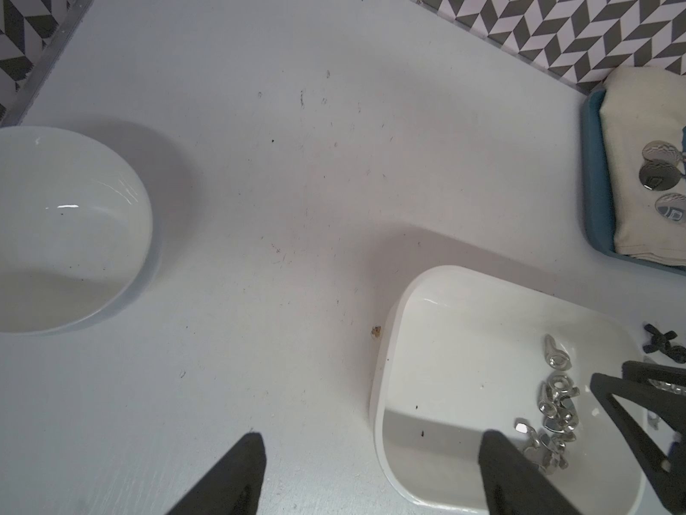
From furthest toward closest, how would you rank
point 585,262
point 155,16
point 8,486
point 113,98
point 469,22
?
1. point 469,22
2. point 585,262
3. point 155,16
4. point 113,98
5. point 8,486

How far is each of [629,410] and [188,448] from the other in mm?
340

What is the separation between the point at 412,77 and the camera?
0.343 m

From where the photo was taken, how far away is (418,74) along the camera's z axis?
1.139 ft

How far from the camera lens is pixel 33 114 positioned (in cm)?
24.4

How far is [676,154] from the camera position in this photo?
392mm

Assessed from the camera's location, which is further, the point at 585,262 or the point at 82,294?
the point at 585,262

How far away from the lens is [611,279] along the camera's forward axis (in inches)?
13.78

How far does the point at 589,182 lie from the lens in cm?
36.8

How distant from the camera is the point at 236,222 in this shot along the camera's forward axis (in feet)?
0.851

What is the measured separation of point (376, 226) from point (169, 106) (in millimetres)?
217

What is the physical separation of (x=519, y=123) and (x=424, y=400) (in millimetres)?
338

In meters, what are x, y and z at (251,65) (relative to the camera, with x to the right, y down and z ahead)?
(-0.091, -0.180, 0.296)

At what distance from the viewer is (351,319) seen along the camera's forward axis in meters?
0.265

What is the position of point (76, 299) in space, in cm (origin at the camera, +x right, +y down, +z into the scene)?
(-19.6, 2.9, 21.4)

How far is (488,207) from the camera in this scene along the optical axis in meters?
0.329

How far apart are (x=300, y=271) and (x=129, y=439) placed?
0.173 meters

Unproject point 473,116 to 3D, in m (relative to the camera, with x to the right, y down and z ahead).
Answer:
(0.159, -0.160, 0.353)

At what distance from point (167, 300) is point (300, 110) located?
209 millimetres

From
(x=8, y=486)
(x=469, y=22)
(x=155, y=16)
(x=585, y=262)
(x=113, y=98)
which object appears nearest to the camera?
(x=8, y=486)

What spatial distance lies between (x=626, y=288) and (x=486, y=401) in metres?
0.245

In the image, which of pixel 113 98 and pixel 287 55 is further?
pixel 287 55

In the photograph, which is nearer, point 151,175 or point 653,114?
point 151,175
